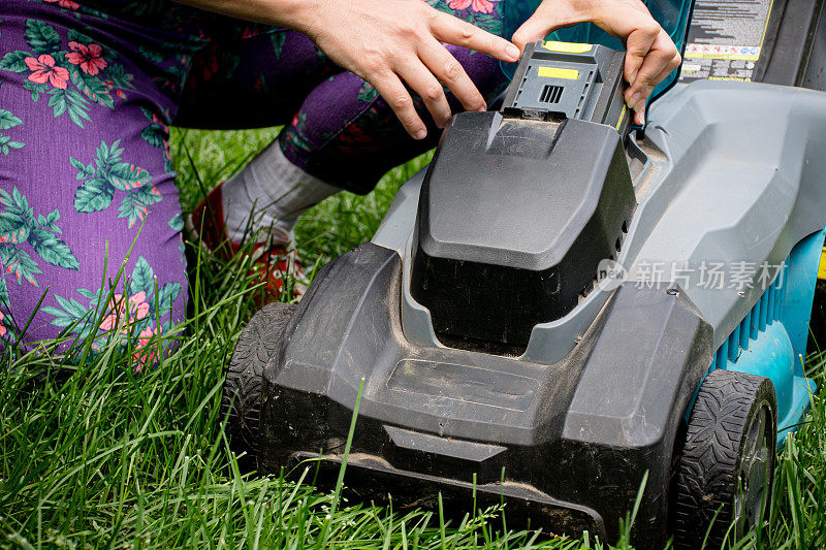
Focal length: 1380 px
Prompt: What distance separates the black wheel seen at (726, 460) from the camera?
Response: 1.00 m.

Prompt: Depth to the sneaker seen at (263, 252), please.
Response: 1.47 m.

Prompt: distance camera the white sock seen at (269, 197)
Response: 1.50 m.

